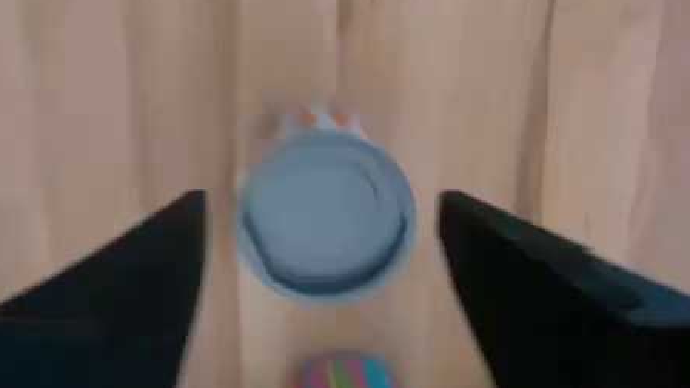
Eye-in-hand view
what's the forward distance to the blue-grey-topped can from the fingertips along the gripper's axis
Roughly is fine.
0.06 m.

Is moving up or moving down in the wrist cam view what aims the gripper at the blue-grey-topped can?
Down.

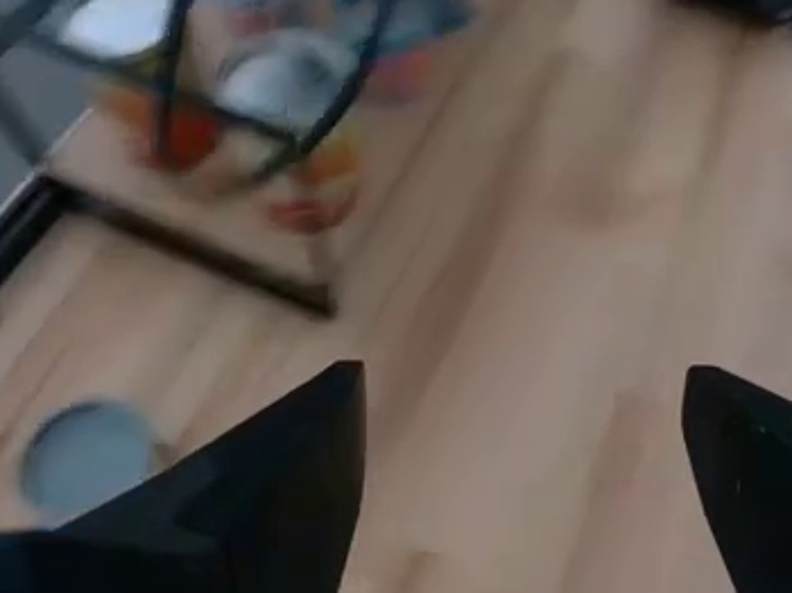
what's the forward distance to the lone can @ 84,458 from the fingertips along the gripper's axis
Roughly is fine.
0.21 m.

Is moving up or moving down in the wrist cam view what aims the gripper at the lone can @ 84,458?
Down.

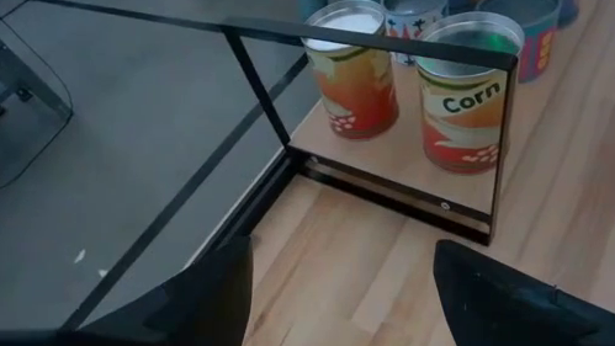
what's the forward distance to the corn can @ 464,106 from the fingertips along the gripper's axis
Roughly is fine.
0.17 m.

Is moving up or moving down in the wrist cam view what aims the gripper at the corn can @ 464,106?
Up.

